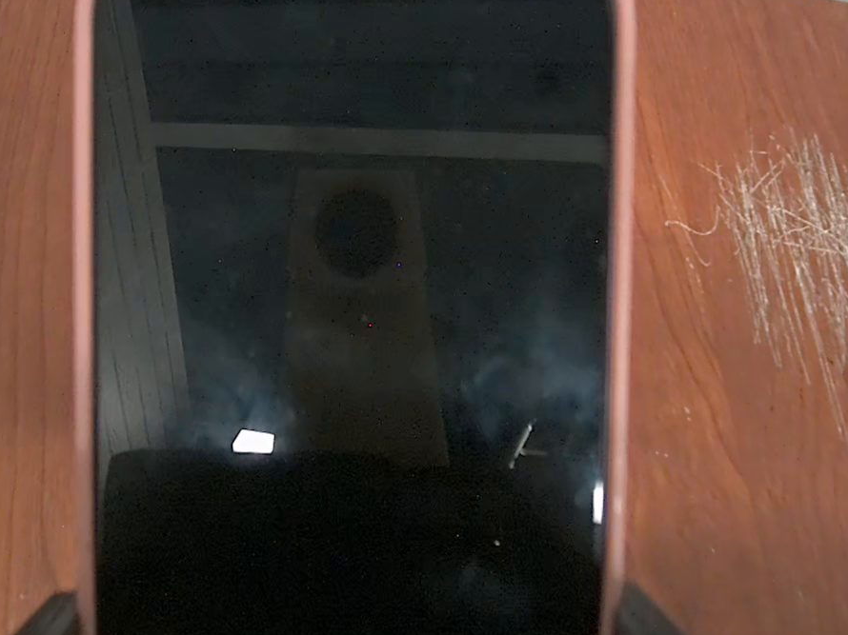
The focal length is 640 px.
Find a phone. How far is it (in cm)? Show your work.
Position in the image: (357, 78)
Endpoints: (75, 350), (626, 350)
Size in pixels = 626 - 75 = 551 px
Actual size ≈ 7.4 cm
Distance = focal length · actual size / size in pixels = 640 · 7.4 / 551 = 8.6 cm
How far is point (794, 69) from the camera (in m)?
0.389
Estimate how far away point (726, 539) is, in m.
0.272
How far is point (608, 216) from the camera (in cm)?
8.8
